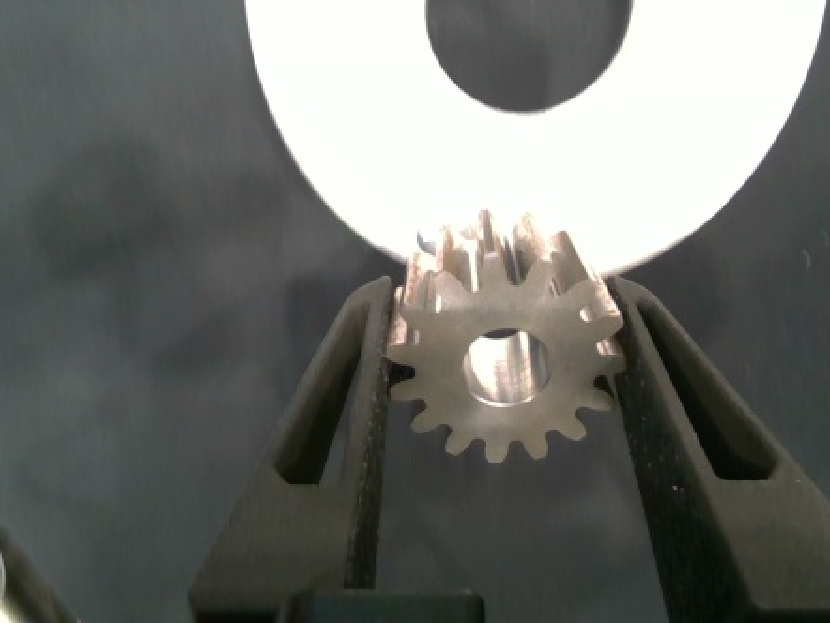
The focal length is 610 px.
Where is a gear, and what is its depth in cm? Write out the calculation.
Pixel: (504, 325)
Opposite edges: (397, 315), (625, 363)
Span in the image = √((625 − 397)² + (363 − 315)²) = 233 px
Real span ≈ 3.9 cm
Depth = focal length × real span ÷ span in the image = 610 × 3.9 ÷ 233 = 10.2 cm
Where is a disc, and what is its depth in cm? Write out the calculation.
Pixel: (622, 164)
Opposite edges: (280, 129), (778, 129)
Span in the image = 778 − 280 = 498 px
Real span ≈ 12.6 cm
Depth = focal length × real span ÷ span in the image = 610 × 12.6 ÷ 498 = 15.4 cm
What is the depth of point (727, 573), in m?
0.07
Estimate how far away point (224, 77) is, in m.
0.16
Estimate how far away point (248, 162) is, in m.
0.17
